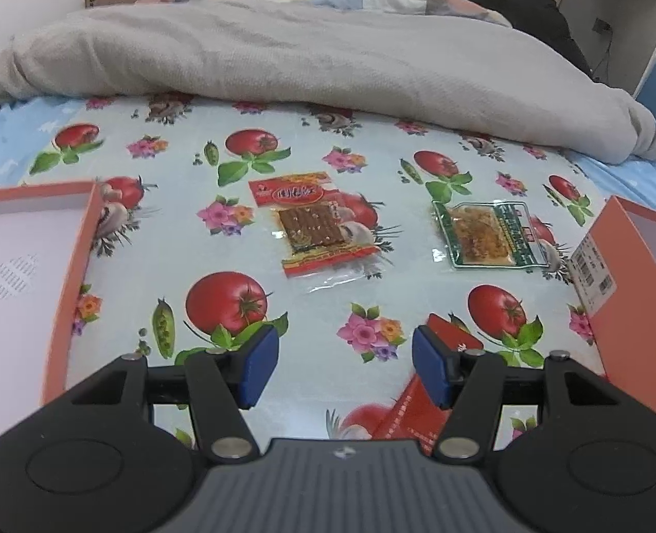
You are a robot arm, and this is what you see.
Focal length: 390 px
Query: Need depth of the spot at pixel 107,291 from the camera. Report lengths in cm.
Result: 29.4 cm.
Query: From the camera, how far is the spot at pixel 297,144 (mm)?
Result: 489 mm.
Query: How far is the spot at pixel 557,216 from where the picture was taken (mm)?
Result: 500 mm.
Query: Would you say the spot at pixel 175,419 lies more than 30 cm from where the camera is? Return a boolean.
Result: False
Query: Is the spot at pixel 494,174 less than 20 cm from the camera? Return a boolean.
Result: False
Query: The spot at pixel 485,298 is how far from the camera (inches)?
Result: 14.5 in.
